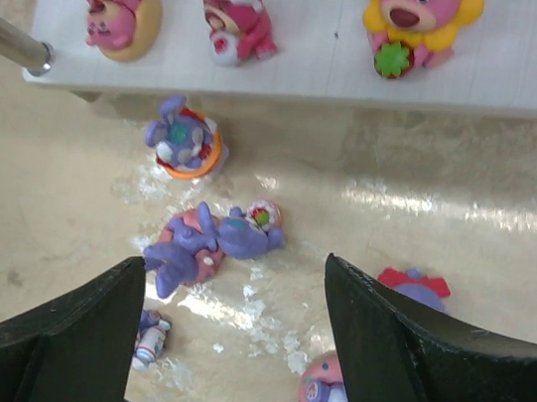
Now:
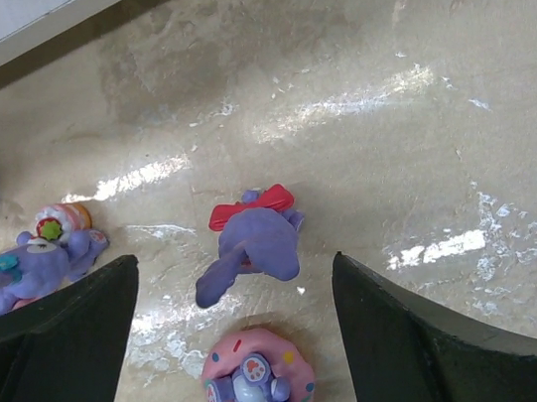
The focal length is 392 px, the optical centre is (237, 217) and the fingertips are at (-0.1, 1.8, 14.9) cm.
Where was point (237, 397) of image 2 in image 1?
out of view
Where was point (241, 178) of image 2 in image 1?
[411, 256]
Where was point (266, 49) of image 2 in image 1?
[481, 181]
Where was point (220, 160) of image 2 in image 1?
[402, 236]
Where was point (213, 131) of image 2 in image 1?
[408, 214]
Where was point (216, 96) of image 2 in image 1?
[424, 192]
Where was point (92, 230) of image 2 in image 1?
[282, 231]
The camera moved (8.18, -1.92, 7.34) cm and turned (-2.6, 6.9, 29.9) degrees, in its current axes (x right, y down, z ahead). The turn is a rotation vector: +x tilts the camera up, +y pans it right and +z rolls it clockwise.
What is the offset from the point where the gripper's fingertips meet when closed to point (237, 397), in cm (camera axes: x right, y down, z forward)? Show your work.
Match in image 1: out of view, so can't triangulate
Depth by eye: about 20.1 cm
Right of the camera = (x - centre x) * depth / focal length = (237 - 237) * 20.1 / 392 = 0.0 cm
Down from the camera = (y - centre y) * depth / focal length = (397 - 217) * 20.1 / 392 = 9.2 cm
Offset = (right, down, depth) - fingertips = (0.0, 9.2, 20.1) - (-0.1, 1.8, 14.9) = (0.1, 7.4, 5.2) cm
Between the fingers? no
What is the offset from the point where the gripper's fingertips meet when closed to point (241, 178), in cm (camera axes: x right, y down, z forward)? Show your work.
Match in image 1: (411, 256)
Lens distortion: small
With the camera's turn undone = (411, 256) rotated by (2.6, -6.9, -29.9) degrees = (351, 161)
Shift in x = 351 - 241 = 110 px
Pixels from centre = 351 - 237 = 114 px
Depth = (focal length * move right - pixels from centre * move ahead) / shift = (392 * 8.18 - 114 * 7.34) / 110 = (3206.56 - 836.76) / 110 = 2369.8 / 110 = 21.5 cm
Right of the camera = (x - centre x) * depth / focal length = (241 - 237) * 21.5 / 392 = 0.2 cm
Down from the camera = (y - centre y) * depth / focal length = (178 - 217) * 21.5 / 392 = -2.1 cm
Offset = (right, down, depth) - fingertips = (0.2, -2.1, 21.5) - (-0.1, 1.8, 14.9) = (0.3, -3.9, 6.6) cm
Between the fingers? no
